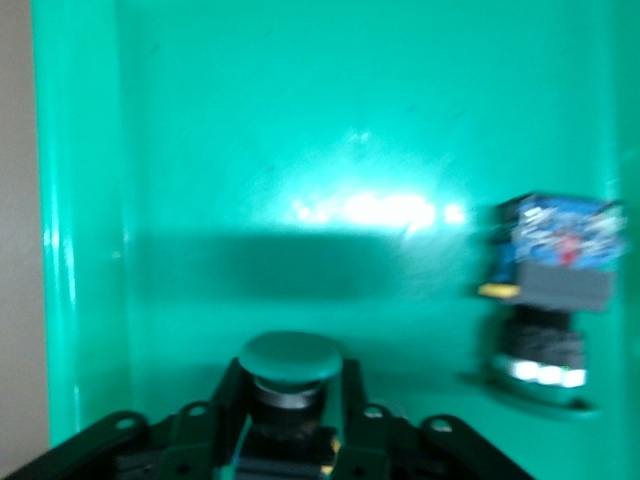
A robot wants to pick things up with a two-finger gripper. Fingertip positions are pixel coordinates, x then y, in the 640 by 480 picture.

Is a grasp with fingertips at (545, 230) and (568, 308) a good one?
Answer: No

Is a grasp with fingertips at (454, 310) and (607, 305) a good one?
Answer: Yes

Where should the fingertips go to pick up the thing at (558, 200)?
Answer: [[445, 302], [612, 309]]

